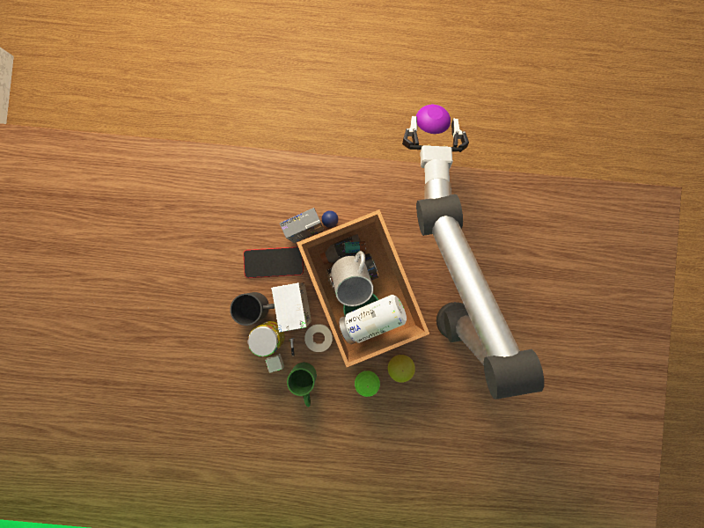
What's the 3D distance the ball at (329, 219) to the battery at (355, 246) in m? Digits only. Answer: 0.10
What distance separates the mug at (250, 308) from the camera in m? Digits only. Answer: 1.33
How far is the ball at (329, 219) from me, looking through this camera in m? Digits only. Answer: 1.29
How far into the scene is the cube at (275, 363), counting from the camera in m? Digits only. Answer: 1.29
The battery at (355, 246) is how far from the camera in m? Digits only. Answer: 1.25
